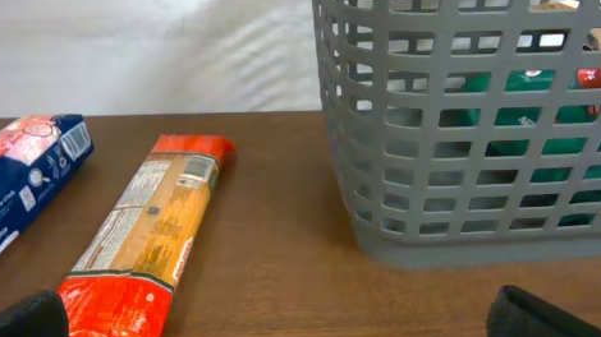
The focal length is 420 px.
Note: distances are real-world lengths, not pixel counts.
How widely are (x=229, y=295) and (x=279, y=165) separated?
0.654ft

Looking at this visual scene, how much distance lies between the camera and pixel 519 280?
329mm

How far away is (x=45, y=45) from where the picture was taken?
564mm

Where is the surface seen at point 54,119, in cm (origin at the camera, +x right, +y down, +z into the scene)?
(-27.1, -5.4, 44.6)

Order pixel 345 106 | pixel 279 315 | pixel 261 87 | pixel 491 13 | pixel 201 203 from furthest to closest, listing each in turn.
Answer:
pixel 261 87, pixel 201 203, pixel 279 315, pixel 345 106, pixel 491 13

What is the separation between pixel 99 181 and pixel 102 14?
24.1 centimetres

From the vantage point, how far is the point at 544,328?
77mm

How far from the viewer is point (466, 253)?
1.099ft

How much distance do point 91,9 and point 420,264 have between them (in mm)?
516

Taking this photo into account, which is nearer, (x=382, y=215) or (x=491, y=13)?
(x=491, y=13)

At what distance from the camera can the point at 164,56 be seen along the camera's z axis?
0.578 m

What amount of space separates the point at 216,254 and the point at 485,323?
0.702 feet

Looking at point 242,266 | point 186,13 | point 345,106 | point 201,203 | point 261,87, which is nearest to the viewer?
point 345,106

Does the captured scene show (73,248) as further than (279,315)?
Yes

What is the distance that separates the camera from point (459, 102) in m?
0.239

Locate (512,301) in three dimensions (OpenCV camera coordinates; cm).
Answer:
(4.4, 2.8, 8.7)

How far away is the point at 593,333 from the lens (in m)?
0.072

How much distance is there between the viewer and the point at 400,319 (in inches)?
11.70

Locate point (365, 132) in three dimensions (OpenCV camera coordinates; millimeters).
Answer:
(42, -24, 275)

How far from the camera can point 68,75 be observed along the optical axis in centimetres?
58.9

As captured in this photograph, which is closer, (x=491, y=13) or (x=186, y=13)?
(x=491, y=13)

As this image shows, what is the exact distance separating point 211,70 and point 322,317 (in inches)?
16.01

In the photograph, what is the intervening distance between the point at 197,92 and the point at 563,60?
484mm
